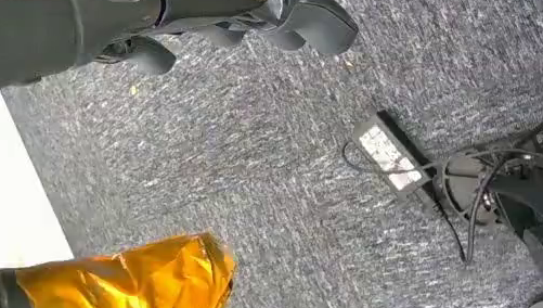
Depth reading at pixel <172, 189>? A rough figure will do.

approximately 88 centimeters

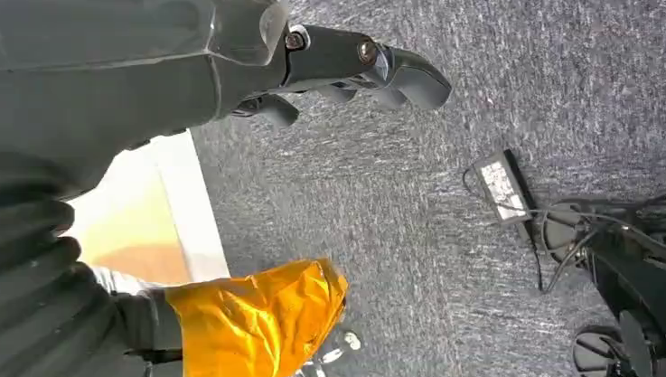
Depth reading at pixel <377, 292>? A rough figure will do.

approximately 81 centimeters

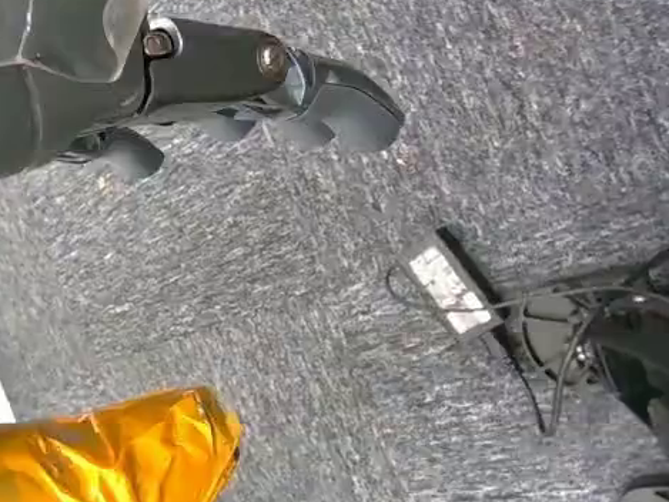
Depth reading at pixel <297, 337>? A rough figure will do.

approximately 72 centimeters

